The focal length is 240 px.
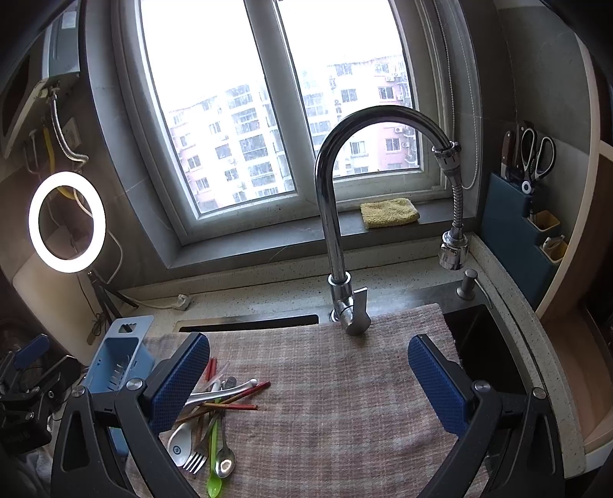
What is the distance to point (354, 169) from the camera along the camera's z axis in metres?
0.586

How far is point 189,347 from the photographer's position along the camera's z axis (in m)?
0.093

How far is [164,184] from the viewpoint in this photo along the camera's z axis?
52.6 centimetres

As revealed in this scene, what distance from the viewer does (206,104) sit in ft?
1.424

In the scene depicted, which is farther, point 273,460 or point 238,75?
point 238,75

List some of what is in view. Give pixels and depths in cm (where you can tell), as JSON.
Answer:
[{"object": "yellow rag", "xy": [389, 213], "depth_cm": 49.6}, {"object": "ring light", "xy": [67, 222]}, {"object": "chrome faucet", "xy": [333, 215], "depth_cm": 29.7}]

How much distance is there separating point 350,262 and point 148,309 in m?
0.589

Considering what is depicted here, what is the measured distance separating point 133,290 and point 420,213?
847 mm

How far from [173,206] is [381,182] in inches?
22.32

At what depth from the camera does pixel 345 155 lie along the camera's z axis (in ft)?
1.837

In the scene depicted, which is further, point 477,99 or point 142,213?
point 142,213

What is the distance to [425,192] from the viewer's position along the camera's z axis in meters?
0.541

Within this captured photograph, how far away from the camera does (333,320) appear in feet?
1.397

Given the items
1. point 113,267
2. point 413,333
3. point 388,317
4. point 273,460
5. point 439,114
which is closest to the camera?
point 273,460

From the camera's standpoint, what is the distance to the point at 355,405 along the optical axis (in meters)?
0.269

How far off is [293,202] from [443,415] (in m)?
0.561

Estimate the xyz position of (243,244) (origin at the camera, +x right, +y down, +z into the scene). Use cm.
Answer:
(-15.8, -5.3, 56.2)

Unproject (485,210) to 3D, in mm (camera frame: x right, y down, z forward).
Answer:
(399, -125, 412)
